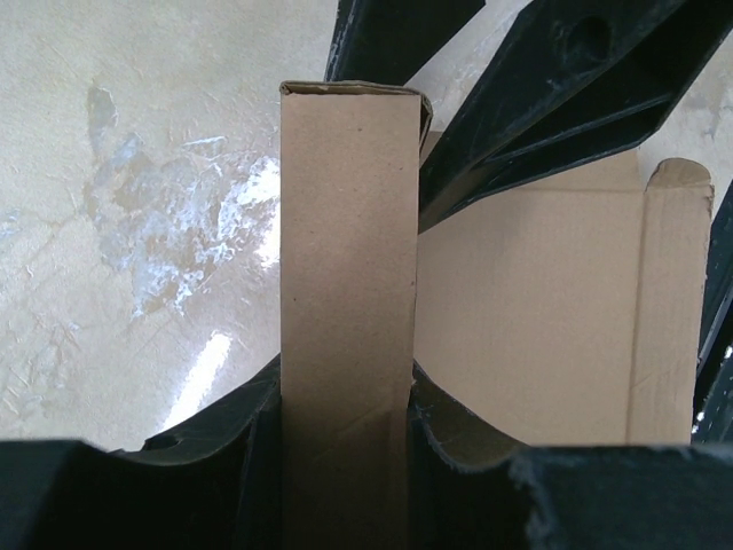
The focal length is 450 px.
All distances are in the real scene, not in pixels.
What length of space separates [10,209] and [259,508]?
0.740 ft

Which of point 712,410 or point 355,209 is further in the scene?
point 712,410

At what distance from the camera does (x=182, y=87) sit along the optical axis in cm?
22.6

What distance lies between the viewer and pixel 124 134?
0.732ft

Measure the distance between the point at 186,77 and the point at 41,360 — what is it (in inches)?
6.28

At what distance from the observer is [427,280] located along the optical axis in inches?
9.07

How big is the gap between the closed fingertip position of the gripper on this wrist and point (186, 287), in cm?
12.0

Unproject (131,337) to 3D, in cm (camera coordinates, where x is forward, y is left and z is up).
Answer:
(22.4, 12.3, -3.0)

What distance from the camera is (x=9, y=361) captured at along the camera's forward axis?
218mm

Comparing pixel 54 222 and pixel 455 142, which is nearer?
pixel 455 142

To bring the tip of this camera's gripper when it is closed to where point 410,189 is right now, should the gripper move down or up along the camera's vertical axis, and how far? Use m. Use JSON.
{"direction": "up", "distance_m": 0.043}

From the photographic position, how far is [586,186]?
0.23 meters

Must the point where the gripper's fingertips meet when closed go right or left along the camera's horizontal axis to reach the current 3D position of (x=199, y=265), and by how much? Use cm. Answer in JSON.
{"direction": "left", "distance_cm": 8.1}

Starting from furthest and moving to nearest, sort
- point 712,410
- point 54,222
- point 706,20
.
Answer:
point 712,410 > point 54,222 > point 706,20

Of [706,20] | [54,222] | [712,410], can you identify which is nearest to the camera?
[706,20]

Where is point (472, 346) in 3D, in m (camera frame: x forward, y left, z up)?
(0.233, -0.051, -0.035)

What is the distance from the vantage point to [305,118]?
9.5cm

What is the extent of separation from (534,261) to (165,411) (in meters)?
0.21

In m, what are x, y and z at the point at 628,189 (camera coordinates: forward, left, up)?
(0.236, -0.136, 0.047)

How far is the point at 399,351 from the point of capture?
9.7 centimetres

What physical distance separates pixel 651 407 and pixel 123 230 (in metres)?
0.29

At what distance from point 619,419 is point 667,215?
11.2 centimetres

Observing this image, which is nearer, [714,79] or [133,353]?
[133,353]

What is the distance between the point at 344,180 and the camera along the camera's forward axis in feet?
0.31

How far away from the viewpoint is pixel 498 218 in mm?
234

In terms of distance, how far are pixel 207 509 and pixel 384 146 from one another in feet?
0.24

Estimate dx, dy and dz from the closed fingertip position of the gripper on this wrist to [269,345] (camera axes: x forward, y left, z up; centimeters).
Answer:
(8.5, 4.6, -1.0)
